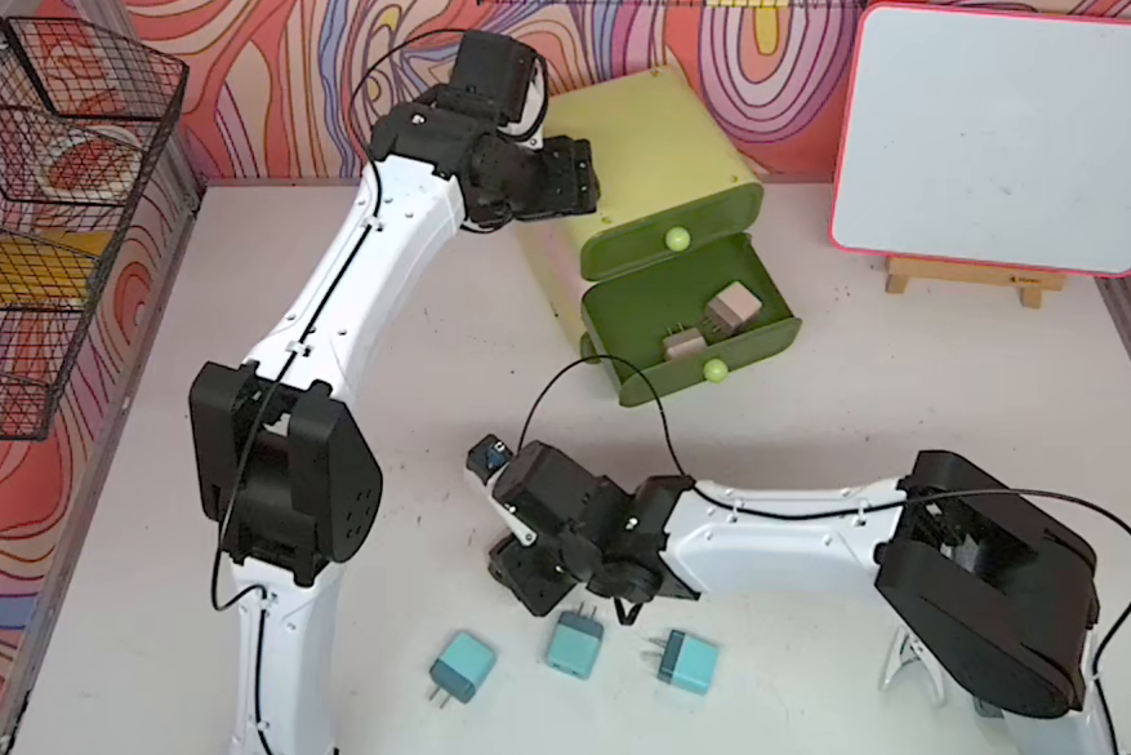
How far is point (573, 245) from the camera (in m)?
0.890
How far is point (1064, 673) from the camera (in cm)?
49.5
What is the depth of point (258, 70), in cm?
112.3
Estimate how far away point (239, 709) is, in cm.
62.5
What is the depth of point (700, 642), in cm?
84.8
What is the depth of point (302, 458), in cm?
52.5
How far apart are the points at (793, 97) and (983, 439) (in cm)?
46.2
